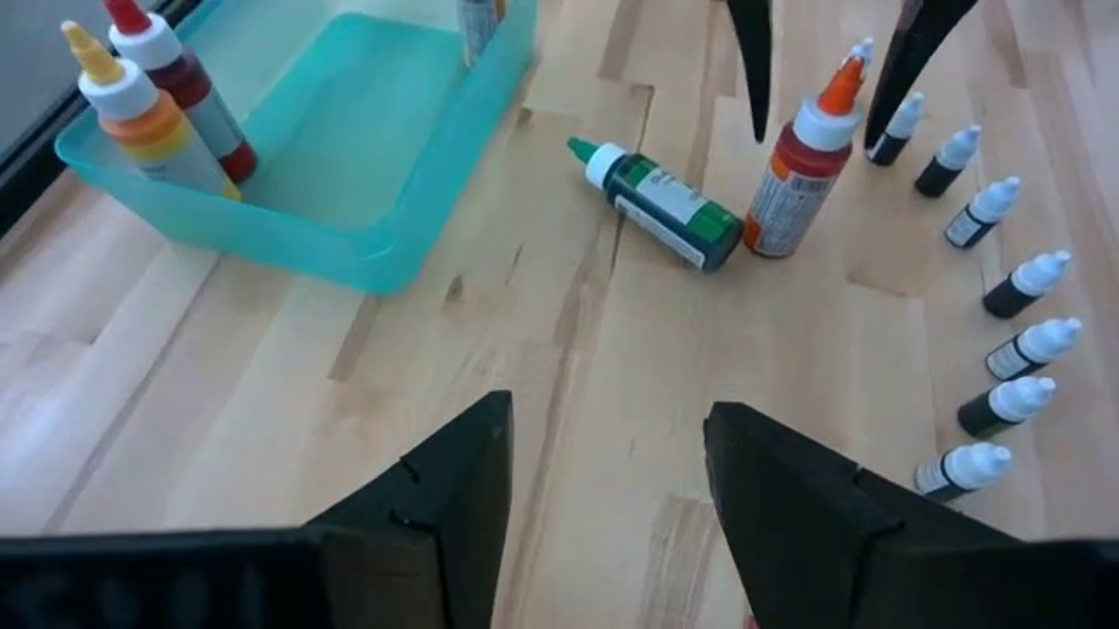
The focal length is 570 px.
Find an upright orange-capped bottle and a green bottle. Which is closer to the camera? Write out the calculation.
Upright orange-capped bottle: pixel (803, 156), depth ≈ 26.6 cm
Green bottle: pixel (661, 184), depth ≈ 31.4 cm
Compare the depths: 26.6 < 31.4
Closer to the camera: upright orange-capped bottle
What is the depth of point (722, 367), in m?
0.29
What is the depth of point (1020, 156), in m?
0.37
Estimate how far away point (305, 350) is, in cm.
29.9
